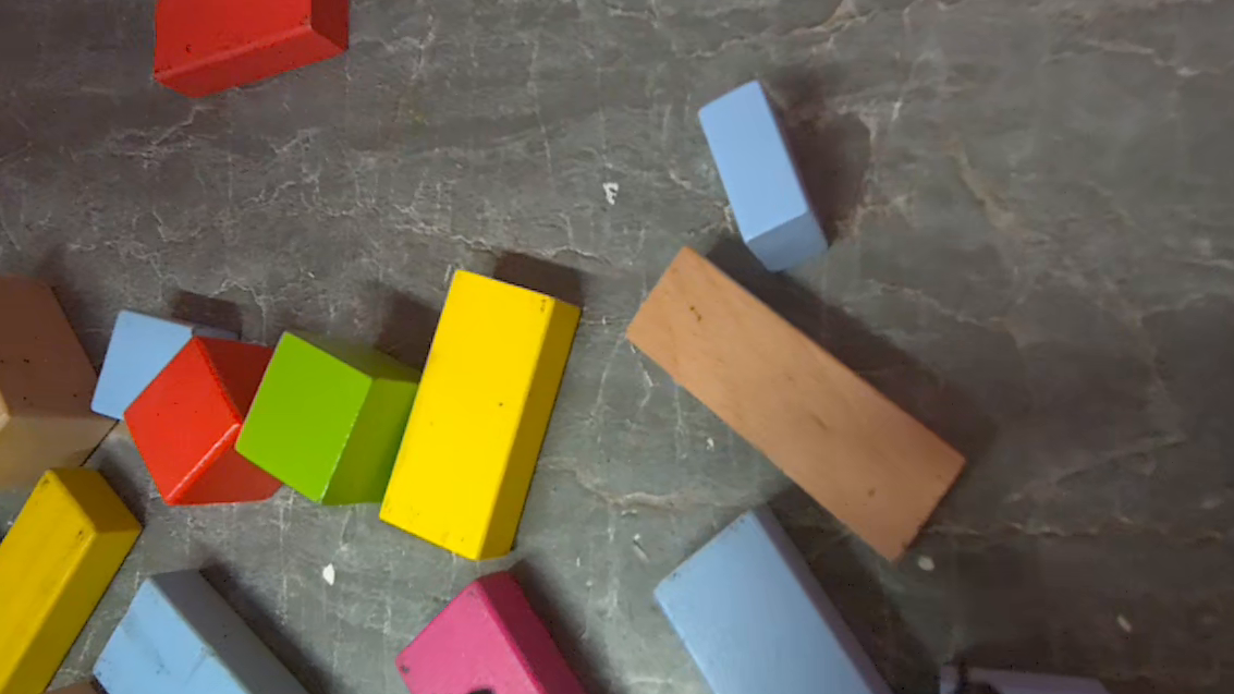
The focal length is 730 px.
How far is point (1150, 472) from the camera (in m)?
0.148
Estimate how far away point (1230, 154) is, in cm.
15.3
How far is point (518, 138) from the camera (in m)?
0.202
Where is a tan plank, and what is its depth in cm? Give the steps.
Position in the image: (844, 441)
Endpoints: (648, 295), (932, 512)
Size in the image = sqrt((932 - 648)^2 + (512 - 295)^2) = 357 px
Real size: about 7.4 cm
Depth = focal length * real size / size in the image = 730 * 7.4 / 357 = 15.1 cm
